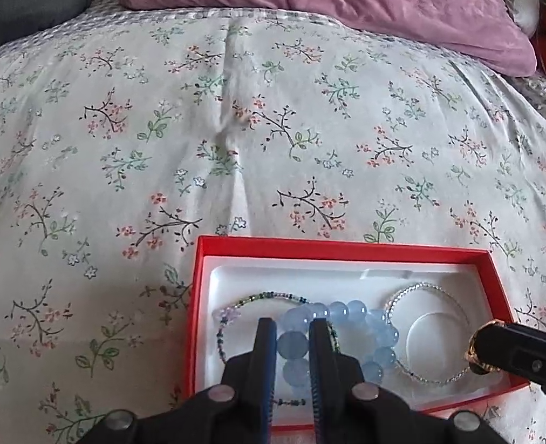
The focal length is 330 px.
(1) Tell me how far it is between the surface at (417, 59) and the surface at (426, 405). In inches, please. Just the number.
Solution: 16.2
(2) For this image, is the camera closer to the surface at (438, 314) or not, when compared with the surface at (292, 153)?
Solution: Yes.
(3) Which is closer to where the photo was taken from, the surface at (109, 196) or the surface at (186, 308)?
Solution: surface at (186, 308)
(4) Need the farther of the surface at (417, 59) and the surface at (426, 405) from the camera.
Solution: surface at (417, 59)
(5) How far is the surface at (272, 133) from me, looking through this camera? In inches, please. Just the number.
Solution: 11.0
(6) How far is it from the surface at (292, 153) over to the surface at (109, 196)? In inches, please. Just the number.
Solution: 6.0
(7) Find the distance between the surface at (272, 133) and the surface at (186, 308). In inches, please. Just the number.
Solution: 6.4
